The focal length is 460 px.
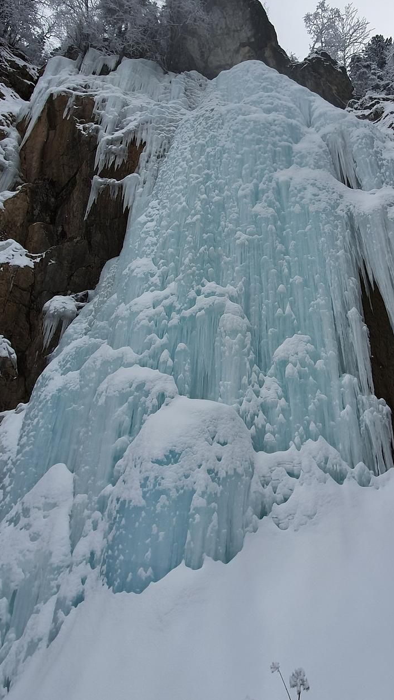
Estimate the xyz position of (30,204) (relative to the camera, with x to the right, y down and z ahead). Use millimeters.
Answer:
(-2706, -2386, 7475)

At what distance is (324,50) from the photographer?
11.0 metres

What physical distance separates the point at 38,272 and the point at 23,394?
1835 mm

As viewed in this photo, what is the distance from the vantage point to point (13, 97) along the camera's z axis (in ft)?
28.7

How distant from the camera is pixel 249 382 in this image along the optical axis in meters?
5.12

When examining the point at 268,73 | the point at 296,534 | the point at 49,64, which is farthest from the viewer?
the point at 49,64

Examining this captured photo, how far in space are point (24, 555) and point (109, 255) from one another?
4137 mm

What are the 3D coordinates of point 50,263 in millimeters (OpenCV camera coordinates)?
(-2200, -1334, 7041)

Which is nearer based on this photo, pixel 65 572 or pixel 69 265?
pixel 65 572

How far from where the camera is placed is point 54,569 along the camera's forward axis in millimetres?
4743

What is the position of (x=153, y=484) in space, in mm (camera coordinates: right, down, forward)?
(-393, 1235, 4536)

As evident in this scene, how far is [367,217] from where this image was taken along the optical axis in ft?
18.9

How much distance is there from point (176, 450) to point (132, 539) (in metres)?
0.84

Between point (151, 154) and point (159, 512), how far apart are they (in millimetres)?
5624

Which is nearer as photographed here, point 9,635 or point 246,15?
point 9,635

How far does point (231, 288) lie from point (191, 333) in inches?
29.6

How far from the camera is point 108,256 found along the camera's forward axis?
7.17 m

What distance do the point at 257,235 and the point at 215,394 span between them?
2189 mm

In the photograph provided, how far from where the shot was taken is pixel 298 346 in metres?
5.13

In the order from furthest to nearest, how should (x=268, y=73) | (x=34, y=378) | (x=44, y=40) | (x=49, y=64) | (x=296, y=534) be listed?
(x=44, y=40) > (x=49, y=64) > (x=268, y=73) > (x=34, y=378) > (x=296, y=534)

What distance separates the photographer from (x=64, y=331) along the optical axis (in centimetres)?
646

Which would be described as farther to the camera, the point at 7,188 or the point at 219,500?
the point at 7,188

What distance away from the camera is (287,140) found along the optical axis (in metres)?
6.56
